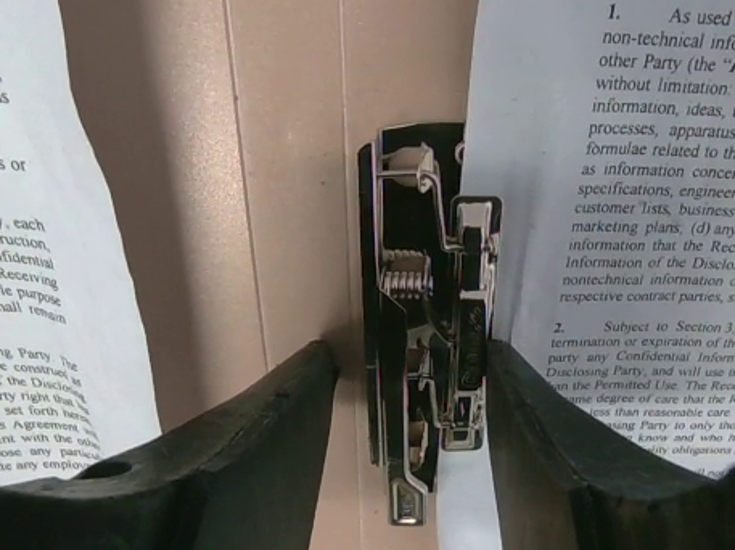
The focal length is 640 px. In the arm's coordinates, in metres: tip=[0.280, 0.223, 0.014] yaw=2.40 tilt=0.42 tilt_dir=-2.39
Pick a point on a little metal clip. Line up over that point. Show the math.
Little metal clip: pixel (428, 240)
Where the gripper would land: (406, 356)
Error right in the picture ≈ 0.005 m
Error up in the picture ≈ 0.028 m
Picture right, in the arm's axes = (cos(yaw), sin(yaw)) = (cos(2.40), sin(2.40)) = (-0.737, 0.675)
Picture up, in the arm's axes = (-sin(yaw), cos(yaw)) = (-0.675, -0.737)
Move = error right × picture right + error up × picture up = 0.005 × (-0.737, 0.675) + 0.028 × (-0.675, -0.737) = (-0.023, -0.017) m
Target = tip + move = (0.280, 0.223) + (-0.023, -0.017) = (0.257, 0.206) m
Distance to move = √((-0.023)² + (-0.017)²) = 0.029 m
Lined up before the move (within 0.02 m)? 0.029 ≥ 0.02, so no
